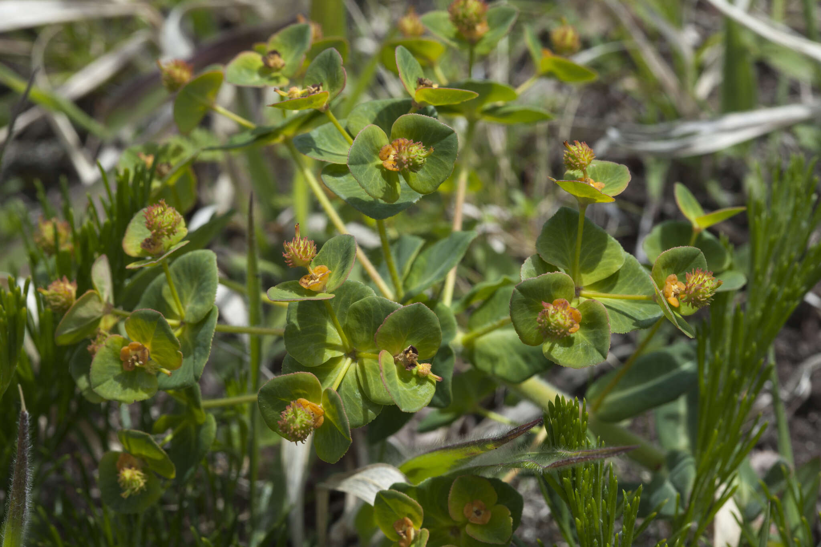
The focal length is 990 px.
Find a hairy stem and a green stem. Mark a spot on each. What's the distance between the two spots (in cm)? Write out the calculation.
Hairy stem: pixel (337, 220), depth ≈ 13.7 cm
Green stem: pixel (459, 202), depth ≈ 14.7 cm
Difference across the image ≈ 1.8 cm
Depth difference = 14.7 - 13.7 = 1.0 cm
Straight-line distance = √(difference across the image² + depth difference²) = √(1.8² + 1.0²) = 2.1 cm
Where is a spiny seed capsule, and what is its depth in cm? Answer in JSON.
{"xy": [404, 155], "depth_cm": 11.8}
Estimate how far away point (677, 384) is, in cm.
14.1
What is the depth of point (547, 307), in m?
0.115
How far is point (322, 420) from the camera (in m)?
0.114
